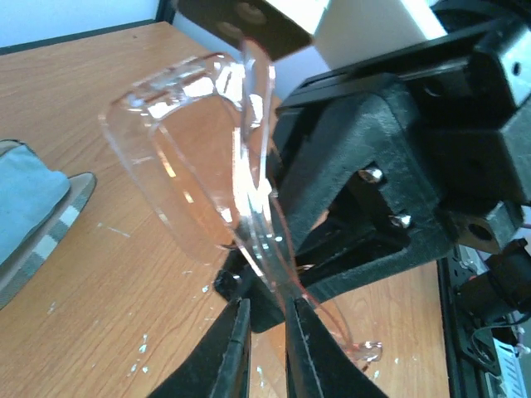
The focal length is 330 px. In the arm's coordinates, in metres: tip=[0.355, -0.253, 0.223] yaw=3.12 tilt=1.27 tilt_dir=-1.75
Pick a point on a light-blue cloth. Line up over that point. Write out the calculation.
Light-blue cloth: pixel (25, 199)
Going straight down, the gripper lands: below the picture
Gap right in the picture ≈ -0.150 m
Gap up in the picture ≈ 0.163 m
Picture right, in the arm's axes = (cos(yaw), sin(yaw)) = (cos(3.12), sin(3.12)) = (-1.000, 0.022)
Picture up, in the arm's axes = (-sin(yaw), cos(yaw)) = (-0.022, -1.000)
Move = gap right · picture right + gap up · picture up = -0.150 · (-1.000, 0.022) + 0.163 · (-0.022, -1.000) = (0.146, -0.166) m
New position = tip + move = (0.355, -0.253) + (0.146, -0.166) = (0.501, -0.419) m
Length of the move = √(0.146² + (-0.166)²) = 0.221 m
Already lined up (within 0.02 m)? 0.221 ≥ 0.02, so no
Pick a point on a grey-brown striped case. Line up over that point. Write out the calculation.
Grey-brown striped case: pixel (62, 220)
Going straight down, the gripper lands: below the picture
Gap right in the picture ≈ -0.105 m
Gap up in the picture ≈ 0.130 m
Picture right, in the arm's axes = (cos(yaw), sin(yaw)) = (cos(3.12), sin(3.12)) = (-1.000, 0.022)
Picture up, in the arm's axes = (-sin(yaw), cos(yaw)) = (-0.022, -1.000)
Move = gap right · picture right + gap up · picture up = -0.105 · (-1.000, 0.022) + 0.130 · (-0.022, -1.000) = (0.102, -0.132) m
New position = tip + move = (0.355, -0.253) + (0.102, -0.132) = (0.457, -0.385) m
Length of the move = √(0.102² + (-0.132)²) = 0.167 m
Already lined up (within 0.02 m)? 0.167 ≥ 0.02, so no
